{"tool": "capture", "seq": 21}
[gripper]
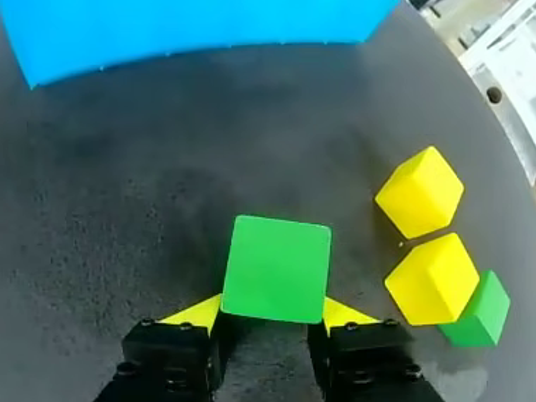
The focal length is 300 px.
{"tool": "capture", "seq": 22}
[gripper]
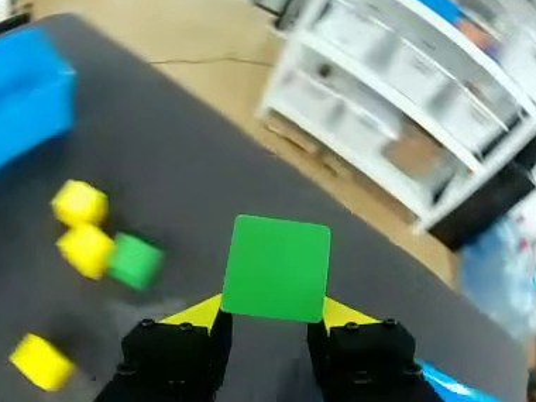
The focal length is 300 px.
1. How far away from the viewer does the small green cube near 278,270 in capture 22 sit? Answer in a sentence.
The camera sees the small green cube near 278,270 in capture 22 at a depth of 3.3 inches.
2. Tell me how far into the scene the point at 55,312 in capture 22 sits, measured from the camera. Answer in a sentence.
The range from the camera to the point at 55,312 in capture 22 is 7.3 inches.
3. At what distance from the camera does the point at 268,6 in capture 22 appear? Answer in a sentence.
The z-distance from the camera to the point at 268,6 in capture 22 is 109.4 inches.
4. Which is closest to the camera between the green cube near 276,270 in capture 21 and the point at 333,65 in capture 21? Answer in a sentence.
Comparing the green cube near 276,270 in capture 21 with the point at 333,65 in capture 21, the nearer to the camera is the green cube near 276,270 in capture 21.
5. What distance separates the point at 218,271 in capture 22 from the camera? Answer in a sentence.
The point at 218,271 in capture 22 lies at roughly 10.4 inches from the camera.
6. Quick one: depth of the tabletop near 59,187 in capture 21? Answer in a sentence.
From the lens, the tabletop near 59,187 in capture 21 is about 3.7 inches away.
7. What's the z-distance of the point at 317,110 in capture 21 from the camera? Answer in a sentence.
From the lens, the point at 317,110 in capture 21 is about 5.6 inches away.
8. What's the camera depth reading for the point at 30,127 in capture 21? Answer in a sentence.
The point at 30,127 in capture 21 has a depth from the camera of 3.7 inches.
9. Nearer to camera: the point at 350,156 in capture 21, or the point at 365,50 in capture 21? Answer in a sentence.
In the depth comparison of the point at 350,156 in capture 21 and the point at 365,50 in capture 21, the closer one is the point at 350,156 in capture 21.
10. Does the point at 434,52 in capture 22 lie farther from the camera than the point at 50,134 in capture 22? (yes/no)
Yes
